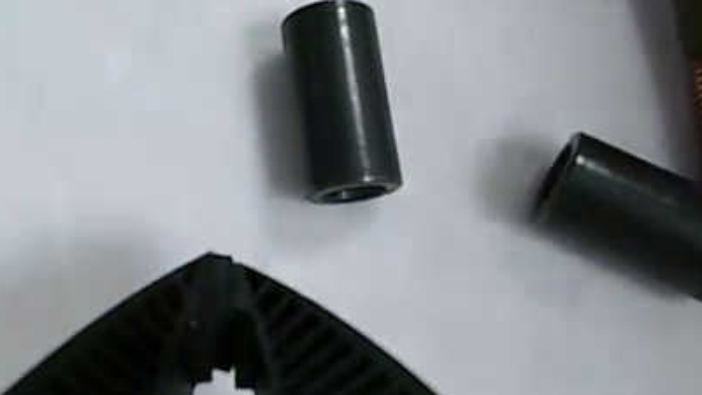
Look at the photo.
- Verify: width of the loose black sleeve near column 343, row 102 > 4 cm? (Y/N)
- N
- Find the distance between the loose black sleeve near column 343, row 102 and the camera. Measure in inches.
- 5.9 in, roughly.
